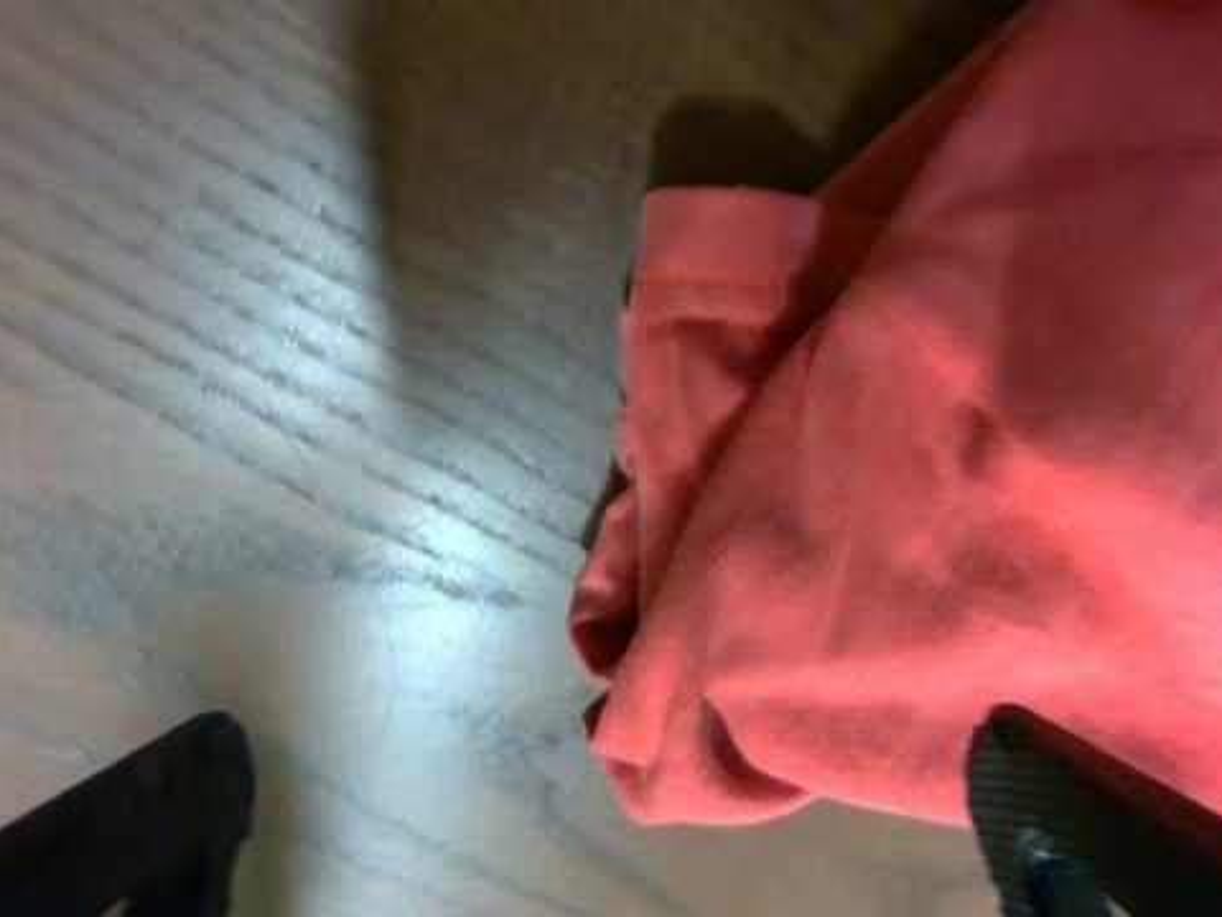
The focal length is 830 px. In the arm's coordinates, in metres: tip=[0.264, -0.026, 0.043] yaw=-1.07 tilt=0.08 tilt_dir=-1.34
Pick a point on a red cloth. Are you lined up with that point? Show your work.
Red cloth: at (1022, 431)
Going straight down, the gripper lands at: (581, 507)
Offset right in the picture: about 0.057 m
Offset up in the picture: about 0.028 m
Picture right, in the arm's axes = (cos(yaw), sin(yaw)) = (cos(-1.07), sin(-1.07)) = (0.480, -0.877)
Picture up, in the arm's axes = (-sin(yaw), cos(yaw)) = (0.877, 0.480)
Move = offset right * picture right + offset up * picture up = 0.057 * (0.480, -0.877) + 0.028 * (0.877, 0.480) = (0.052, -0.037) m
Target = tip + move = (0.264, -0.026) + (0.052, -0.037) = (0.316, -0.063) m
Length of the move = sqrt(0.052^2 + (-0.037)^2) = 0.064 m
Lined up (within 0.02 m)? 0.064 >= 0.02, so no
